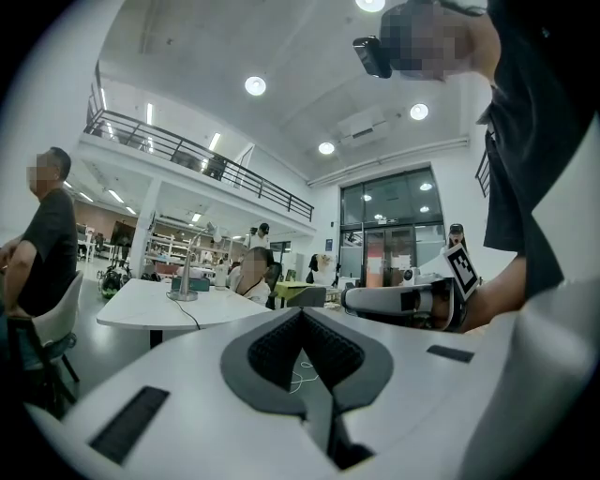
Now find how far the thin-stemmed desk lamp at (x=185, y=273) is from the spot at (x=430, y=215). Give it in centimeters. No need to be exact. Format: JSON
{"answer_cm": 512}
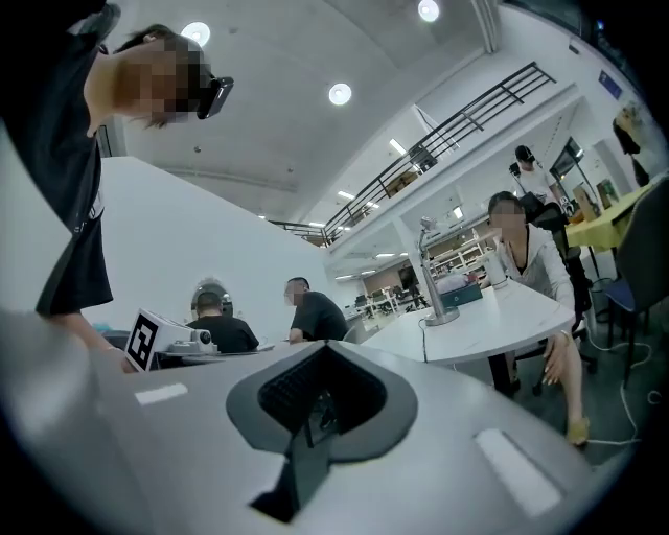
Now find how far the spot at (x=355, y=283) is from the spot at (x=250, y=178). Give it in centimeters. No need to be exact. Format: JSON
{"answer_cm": 630}
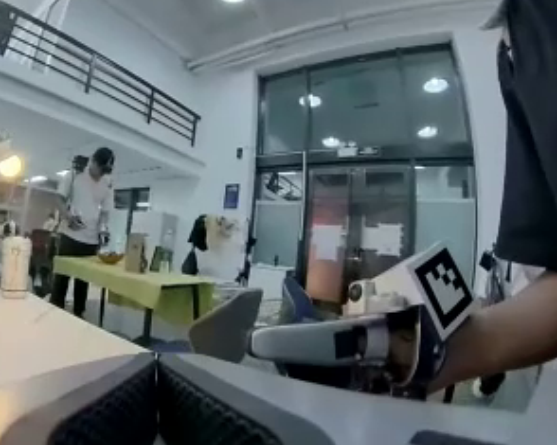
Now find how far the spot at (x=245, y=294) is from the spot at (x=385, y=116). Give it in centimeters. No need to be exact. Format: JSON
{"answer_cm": 421}
